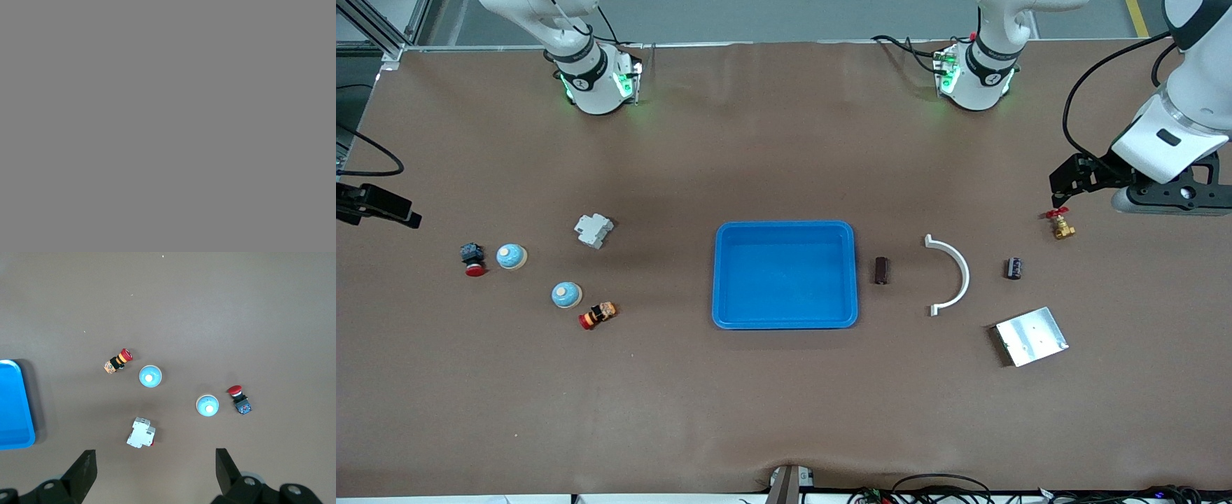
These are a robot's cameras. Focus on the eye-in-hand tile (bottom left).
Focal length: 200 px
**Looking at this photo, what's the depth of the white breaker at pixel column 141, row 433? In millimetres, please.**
575

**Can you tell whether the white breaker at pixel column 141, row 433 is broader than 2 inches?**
Yep

